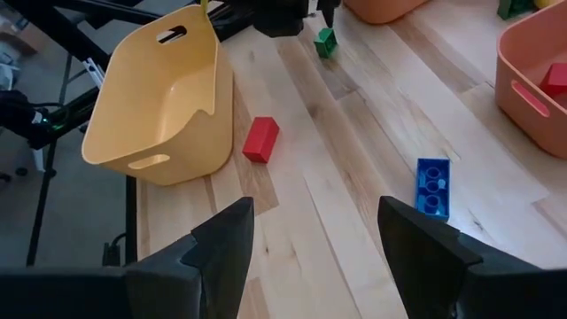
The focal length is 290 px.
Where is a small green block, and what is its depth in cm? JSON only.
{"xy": [325, 40], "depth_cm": 45.2}
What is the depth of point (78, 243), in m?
1.79
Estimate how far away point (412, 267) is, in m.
0.08
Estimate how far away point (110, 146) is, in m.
0.42
